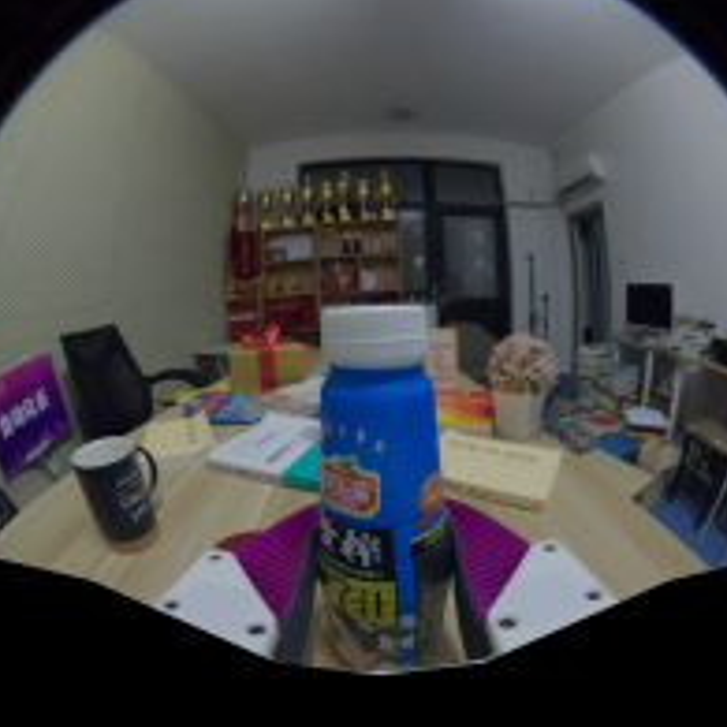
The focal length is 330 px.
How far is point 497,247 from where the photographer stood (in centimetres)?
332.3

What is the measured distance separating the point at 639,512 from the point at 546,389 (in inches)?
10.28

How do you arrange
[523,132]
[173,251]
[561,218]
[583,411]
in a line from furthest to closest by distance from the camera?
[561,218], [523,132], [173,251], [583,411]

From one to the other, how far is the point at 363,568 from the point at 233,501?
0.306 metres

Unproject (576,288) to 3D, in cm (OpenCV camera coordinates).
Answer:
(254.3, -93.8, 325.1)

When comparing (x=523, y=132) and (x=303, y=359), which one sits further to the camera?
(x=523, y=132)

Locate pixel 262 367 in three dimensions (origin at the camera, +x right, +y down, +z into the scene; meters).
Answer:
(-0.258, 0.008, 0.808)

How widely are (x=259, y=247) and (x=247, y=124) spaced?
1417mm

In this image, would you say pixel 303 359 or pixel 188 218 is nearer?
pixel 303 359

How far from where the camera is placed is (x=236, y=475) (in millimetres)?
411

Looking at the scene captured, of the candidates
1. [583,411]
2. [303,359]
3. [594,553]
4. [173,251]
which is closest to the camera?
[594,553]

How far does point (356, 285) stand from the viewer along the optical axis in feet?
10.467

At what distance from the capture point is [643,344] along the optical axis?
1.652m

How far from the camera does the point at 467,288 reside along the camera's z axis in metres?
3.419

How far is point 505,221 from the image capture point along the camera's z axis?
3.222 metres

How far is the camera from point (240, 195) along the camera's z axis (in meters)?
3.017

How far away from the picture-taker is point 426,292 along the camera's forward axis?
11.281 feet

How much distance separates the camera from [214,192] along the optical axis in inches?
101.70

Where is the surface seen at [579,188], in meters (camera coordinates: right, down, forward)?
(2.309, -1.966, 2.554)

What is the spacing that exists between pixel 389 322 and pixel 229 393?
2.493 feet

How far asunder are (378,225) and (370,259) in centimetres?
36.0

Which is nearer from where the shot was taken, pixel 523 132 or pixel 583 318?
pixel 523 132

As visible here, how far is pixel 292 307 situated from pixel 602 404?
284.2cm
